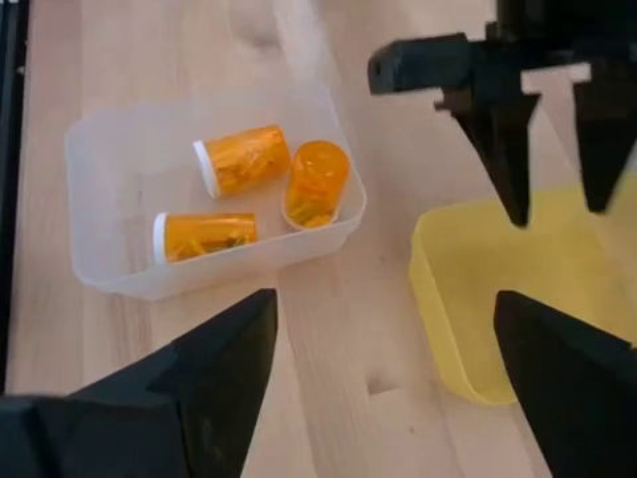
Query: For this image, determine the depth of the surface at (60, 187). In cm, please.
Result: 36.7 centimeters
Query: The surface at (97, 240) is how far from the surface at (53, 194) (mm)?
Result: 93 millimeters
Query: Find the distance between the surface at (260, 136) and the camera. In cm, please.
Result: 34.1 centimeters
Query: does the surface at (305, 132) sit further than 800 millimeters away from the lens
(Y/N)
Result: N
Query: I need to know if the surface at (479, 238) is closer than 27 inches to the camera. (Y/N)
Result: Y
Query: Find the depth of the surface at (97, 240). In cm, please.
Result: 30.8 centimeters
